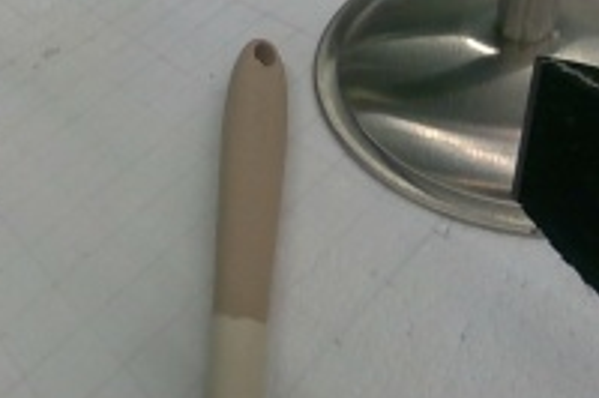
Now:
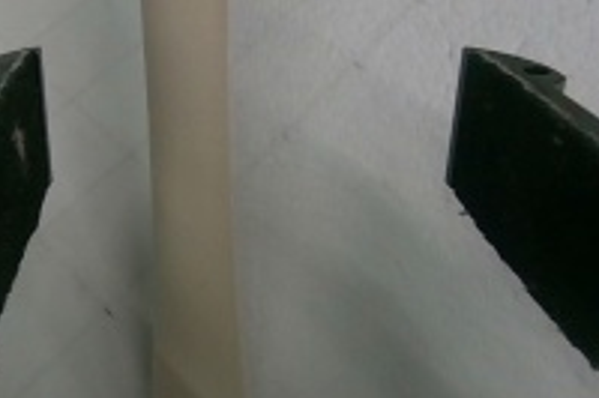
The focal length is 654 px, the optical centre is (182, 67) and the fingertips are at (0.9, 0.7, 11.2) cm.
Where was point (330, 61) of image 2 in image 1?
[316, 337]
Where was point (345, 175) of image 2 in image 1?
out of view
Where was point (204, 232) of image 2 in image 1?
out of view
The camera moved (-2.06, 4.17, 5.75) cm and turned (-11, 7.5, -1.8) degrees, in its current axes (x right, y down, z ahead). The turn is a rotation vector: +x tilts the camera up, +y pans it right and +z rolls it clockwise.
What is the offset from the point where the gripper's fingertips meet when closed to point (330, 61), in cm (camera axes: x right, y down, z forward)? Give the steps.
In image 1: (316, 337)
Lens distortion: small
Without the rotation = (316, 337) rotated by (11, -7.5, 1.8) degrees = (217, 198)
Disparity in y = 198 - 61 = 137 px
Pixels from centre = 198 - 67 = 131 px
Depth = (focal length * move down - pixels from centre * move ahead) / disparity = (654 * 4.17 - 131 * 5.75) / 137 = (2727.18 - 753.25) / 137 = 1973.93 / 137 = 14.4 cm
Right of the camera = (x - centre x) * depth / focal length = (330 - 182) * 14.4 / 654 = 3.3 cm
Down from the camera = (y - centre y) * depth / focal length = (61 - 67) * 14.4 / 654 = -0.1 cm
Offset = (right, down, depth) - fingertips = (3.3, -0.1, 14.4) - (0.9, 0.7, 11.2) = (2.4, -0.8, 3.2) cm
Between the fingers? no
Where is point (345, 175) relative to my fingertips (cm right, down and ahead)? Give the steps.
In image 1: out of view, so can't triangulate
Depth by eye ~ 12.4 cm
Right of the camera = (x - centre x) * depth / focal length = (345 - 182) * 12.4 / 654 = 3.1 cm
Down from the camera = (y - centre y) * depth / focal length = (175 - 67) * 12.4 / 654 = 2.0 cm
Offset = (right, down, depth) - fingertips = (3.1, 2.0, 12.4) - (0.9, 0.7, 11.2) = (2.2, 1.3, 1.2) cm
Between the fingers? maybe
